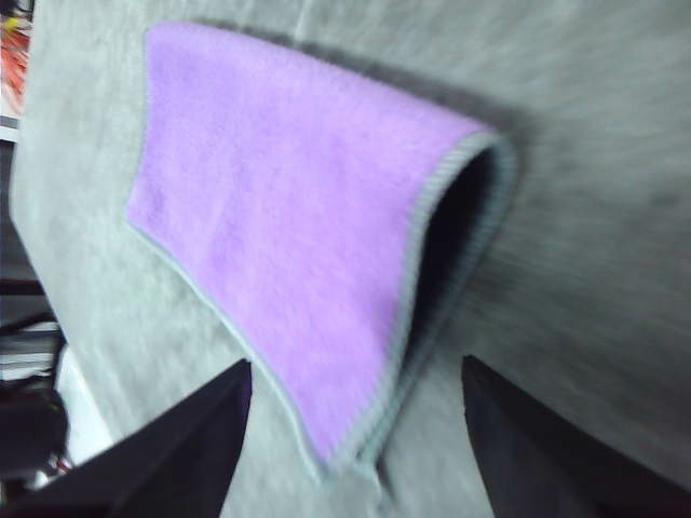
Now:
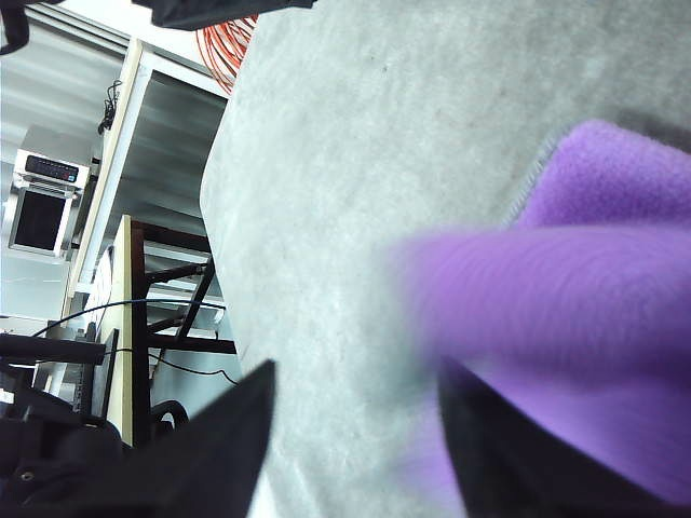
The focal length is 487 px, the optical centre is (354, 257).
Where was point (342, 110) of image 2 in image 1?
[87, 87]
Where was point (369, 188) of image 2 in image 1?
[106, 130]
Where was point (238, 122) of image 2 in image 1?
[28, 134]
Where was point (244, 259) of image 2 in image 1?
[46, 236]
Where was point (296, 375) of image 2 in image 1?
[88, 288]
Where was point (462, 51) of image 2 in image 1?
[135, 20]
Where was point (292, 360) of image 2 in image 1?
[84, 281]
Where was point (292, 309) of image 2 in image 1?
[79, 245]
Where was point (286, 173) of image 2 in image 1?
[62, 152]
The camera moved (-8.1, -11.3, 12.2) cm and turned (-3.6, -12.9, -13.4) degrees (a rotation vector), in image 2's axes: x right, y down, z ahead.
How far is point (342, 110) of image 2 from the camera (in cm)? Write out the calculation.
In image 1: (87, 87)
Lens distortion: small
Corrected for the turn = (87, 87) rotated by (3.6, 12.9, 13.4) degrees = (256, 25)
Disparity in x = 256 - 342 = -86 px
Pixels from centre = 256 - 354 = -98 px
Depth = (focal length * move right - pixels from centre * move ahead) / disparity = (487 * (-8.1) - (-98) * 12.2) / (-86) = (-3944.7 - (-1195.6)) / (-86) = -2749.1 / (-86) = 32.0 cm
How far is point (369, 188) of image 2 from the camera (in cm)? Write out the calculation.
In image 1: (106, 130)
Lens distortion: small
Corrected for the turn = (106, 130) rotated by (3.6, 12.9, 13.4) degrees = (264, 69)
Disparity in y = 69 - 188 = -119 px
Pixels from centre = 69 - 257 = -188 px
Depth = (focal length * move down - pixels from centre * move ahead) / disparity = (487 * (-11.3) - (-188) * 12.2) / (-119) = (-5503.1 - (-2293.6)) / (-119) = -3209.5 / (-119) = 27.0 cm
